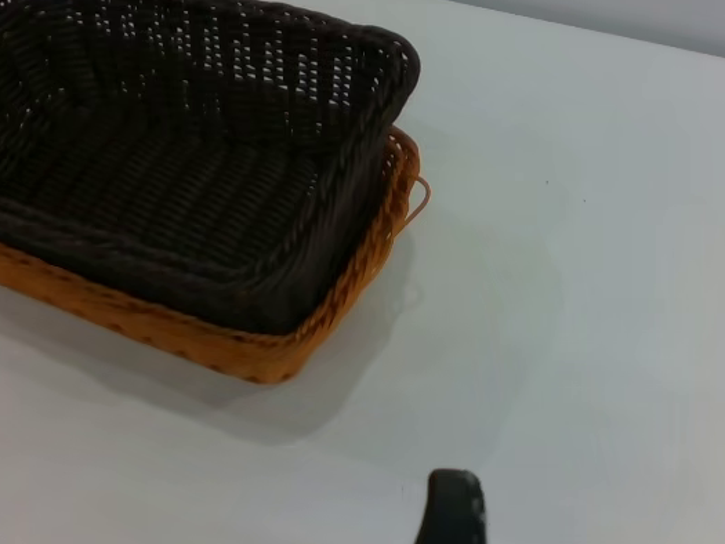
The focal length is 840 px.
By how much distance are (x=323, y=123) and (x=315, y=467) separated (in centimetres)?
23.6

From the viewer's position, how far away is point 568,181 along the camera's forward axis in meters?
0.64

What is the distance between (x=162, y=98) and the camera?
62.0 cm

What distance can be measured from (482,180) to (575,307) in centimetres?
12.7

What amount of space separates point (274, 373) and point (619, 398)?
218mm

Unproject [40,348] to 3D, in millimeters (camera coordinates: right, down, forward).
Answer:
(-204, 49, 539)

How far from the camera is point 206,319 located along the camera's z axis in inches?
18.68

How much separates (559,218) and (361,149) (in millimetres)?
216

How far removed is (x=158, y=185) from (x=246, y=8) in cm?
14.2

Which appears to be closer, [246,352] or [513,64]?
[246,352]

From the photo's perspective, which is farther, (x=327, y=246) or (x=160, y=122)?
(x=160, y=122)

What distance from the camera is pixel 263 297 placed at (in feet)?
1.39

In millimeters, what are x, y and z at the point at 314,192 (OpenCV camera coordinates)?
(-25, -42, 443)

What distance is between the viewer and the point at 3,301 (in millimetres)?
558

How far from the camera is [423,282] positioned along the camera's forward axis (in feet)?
1.90

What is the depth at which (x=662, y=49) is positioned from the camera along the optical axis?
74.9 cm

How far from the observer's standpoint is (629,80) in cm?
71.4

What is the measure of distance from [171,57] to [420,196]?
20.1 cm

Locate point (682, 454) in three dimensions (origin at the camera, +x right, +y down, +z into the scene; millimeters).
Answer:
(195, 111, 508)

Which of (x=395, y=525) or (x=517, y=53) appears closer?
(x=395, y=525)

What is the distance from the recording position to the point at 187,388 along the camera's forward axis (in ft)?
1.72
